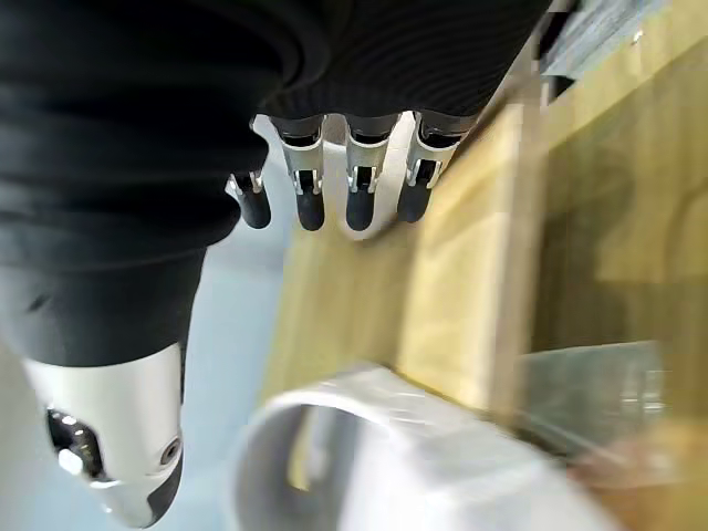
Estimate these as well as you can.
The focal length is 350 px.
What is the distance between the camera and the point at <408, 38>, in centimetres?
5.8 centimetres
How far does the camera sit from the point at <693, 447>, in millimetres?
178 millimetres
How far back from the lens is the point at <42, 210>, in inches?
2.0 inches
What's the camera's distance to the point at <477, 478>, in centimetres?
11.0 centimetres
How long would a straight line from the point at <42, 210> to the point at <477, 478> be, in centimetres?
12.7 centimetres
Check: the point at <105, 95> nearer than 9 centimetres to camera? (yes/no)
yes
